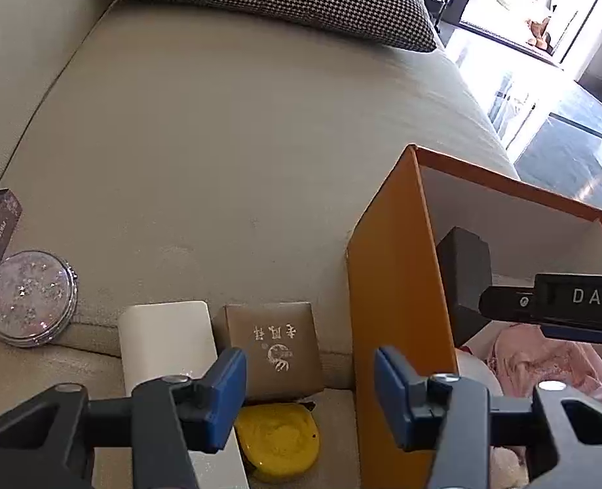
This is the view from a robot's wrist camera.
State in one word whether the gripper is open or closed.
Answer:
Open
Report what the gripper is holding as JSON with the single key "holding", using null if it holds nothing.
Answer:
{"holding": null}
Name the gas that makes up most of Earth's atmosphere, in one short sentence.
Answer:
Nitrogen makes up most of Earth's atmosphere.
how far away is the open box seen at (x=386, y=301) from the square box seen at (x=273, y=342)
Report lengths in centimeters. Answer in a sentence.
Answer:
The open box seen at (x=386, y=301) lies at a distance from the square box seen at (x=273, y=342) of about 8.0cm.
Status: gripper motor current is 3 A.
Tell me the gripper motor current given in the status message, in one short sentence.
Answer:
The gripper motor current is 3 A.
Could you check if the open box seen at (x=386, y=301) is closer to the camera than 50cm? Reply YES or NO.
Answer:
YES.
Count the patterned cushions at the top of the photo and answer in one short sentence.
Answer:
There is one patterned cushion at the top of the photo.
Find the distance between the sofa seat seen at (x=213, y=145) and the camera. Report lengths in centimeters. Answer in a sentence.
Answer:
From the viewpoint of this photo, the sofa seat seen at (x=213, y=145) is 45.8cm away.
